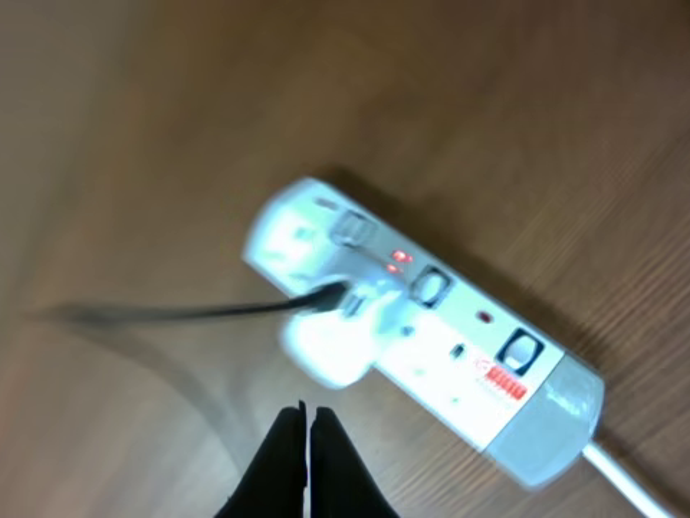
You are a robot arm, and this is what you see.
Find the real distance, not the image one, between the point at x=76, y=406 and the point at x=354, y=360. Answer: 0.347 metres.
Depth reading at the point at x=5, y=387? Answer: 0.511 metres.
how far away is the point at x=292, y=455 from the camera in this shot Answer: 0.072 metres.
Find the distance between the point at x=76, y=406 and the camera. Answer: 0.460 metres.
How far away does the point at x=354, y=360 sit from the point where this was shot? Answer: 0.282 metres.
